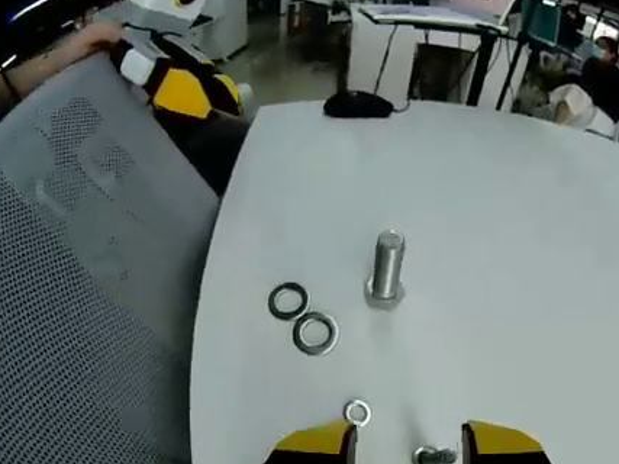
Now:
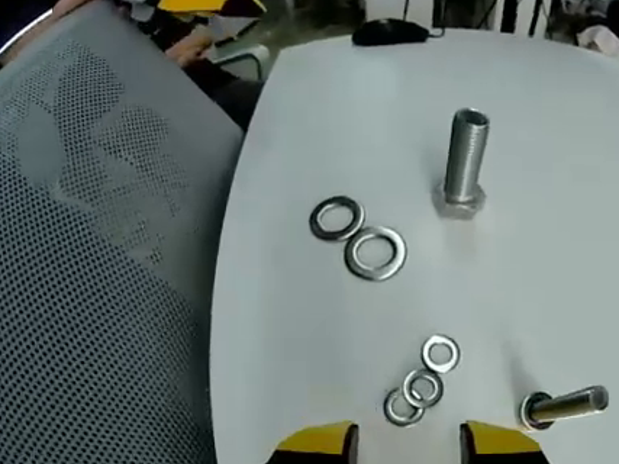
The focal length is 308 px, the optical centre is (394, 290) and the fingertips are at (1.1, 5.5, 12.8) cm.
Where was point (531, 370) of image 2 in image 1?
[426, 429]
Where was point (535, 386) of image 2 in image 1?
[427, 441]
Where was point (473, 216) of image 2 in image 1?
[394, 308]
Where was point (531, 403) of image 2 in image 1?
[421, 454]
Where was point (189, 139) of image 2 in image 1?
[171, 204]
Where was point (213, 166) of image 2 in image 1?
[192, 227]
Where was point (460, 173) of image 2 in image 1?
[383, 278]
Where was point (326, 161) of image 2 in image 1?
[288, 240]
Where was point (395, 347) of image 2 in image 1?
[325, 406]
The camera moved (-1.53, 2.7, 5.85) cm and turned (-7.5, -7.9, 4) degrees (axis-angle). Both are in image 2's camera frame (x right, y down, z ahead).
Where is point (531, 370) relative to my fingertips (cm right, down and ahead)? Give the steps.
In image 1: (426, 429)
Lens distortion: too large to triangulate
Estimated depth ≈ 14.6 cm
Right of the camera ≈ 7.1 cm
Down from the camera ≈ 4.2 cm
From the fingertips = (right, down, depth) − fingertips = (7.1, 4.2, 14.6) − (1.1, 5.5, 12.8) = (6.0, -1.3, 1.8) cm
Between the fingers? no
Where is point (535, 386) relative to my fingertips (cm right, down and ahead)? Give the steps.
In image 1: (427, 441)
Lens distortion: too large to triangulate
Estimated depth ≈ 14.2 cm
Right of the camera ≈ 7.3 cm
Down from the camera ≈ 4.9 cm
From the fingertips = (right, down, depth) − fingertips = (7.3, 4.9, 14.2) − (1.1, 5.5, 12.8) = (6.2, -0.6, 1.4) cm
Between the fingers? no
